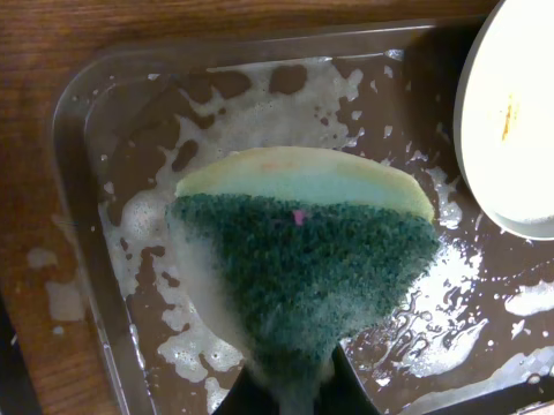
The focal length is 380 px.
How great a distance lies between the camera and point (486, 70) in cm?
21.4

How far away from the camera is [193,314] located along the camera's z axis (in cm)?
23.9

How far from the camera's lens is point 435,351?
0.279 m

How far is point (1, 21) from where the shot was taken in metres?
0.193

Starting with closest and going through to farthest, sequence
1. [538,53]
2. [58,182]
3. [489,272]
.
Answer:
[58,182]
[538,53]
[489,272]

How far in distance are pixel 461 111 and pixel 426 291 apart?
0.130 m

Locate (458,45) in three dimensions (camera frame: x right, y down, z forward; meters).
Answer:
(0.115, -0.103, 0.229)

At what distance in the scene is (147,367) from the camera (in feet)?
0.791

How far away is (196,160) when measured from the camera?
0.219m

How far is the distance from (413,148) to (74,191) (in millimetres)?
201

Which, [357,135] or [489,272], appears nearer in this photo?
[357,135]

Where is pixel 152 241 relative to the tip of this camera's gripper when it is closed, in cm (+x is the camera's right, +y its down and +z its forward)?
(-7.8, -1.4, 13.0)

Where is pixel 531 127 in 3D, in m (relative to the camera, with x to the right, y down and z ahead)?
(0.173, -0.055, 0.243)

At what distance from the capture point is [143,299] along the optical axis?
0.758 feet

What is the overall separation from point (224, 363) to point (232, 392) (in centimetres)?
20.4

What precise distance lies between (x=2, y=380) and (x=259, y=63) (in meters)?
0.214

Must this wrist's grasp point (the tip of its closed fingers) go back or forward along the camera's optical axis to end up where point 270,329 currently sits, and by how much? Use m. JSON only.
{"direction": "back", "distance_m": 0.023}

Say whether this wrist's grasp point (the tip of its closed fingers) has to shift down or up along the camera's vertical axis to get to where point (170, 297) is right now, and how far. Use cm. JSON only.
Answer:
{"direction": "down", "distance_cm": 2.2}

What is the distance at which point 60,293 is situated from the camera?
22.5 centimetres

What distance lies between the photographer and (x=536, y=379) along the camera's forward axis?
303mm

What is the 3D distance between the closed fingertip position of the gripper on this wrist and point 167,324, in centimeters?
16.4

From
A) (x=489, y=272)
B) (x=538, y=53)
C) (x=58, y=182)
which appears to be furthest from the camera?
(x=489, y=272)

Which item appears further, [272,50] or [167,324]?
[167,324]

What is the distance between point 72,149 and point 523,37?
27.0 cm

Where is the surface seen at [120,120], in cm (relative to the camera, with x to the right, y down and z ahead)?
(-8.4, -4.7, 20.8)

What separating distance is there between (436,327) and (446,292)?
0.096 ft

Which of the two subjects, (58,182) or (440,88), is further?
(440,88)
